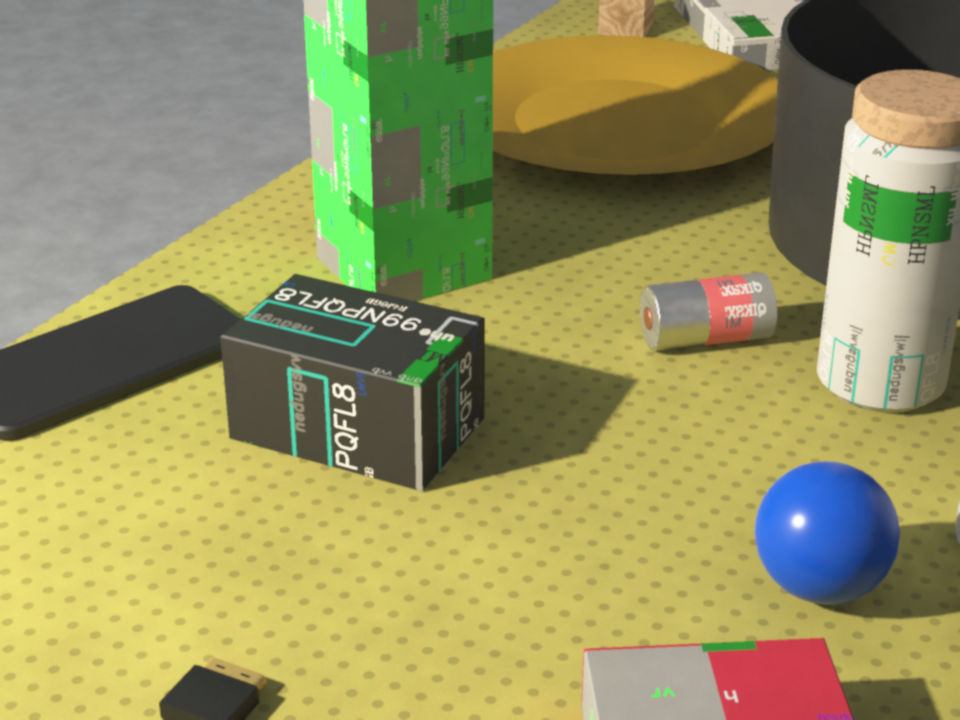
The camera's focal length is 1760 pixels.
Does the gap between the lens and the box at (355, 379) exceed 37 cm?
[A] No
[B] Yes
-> B
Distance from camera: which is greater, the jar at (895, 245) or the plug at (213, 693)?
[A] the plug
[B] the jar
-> B
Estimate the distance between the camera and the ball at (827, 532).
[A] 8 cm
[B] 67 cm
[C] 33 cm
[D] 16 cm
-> B
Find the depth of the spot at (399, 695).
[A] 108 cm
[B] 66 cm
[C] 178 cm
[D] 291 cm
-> B
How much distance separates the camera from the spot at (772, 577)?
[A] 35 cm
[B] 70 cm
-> B
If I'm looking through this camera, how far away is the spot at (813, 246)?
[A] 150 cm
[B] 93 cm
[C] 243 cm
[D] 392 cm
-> B
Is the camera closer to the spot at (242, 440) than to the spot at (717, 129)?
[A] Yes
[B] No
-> A
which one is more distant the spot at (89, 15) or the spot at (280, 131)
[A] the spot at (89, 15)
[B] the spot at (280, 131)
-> A
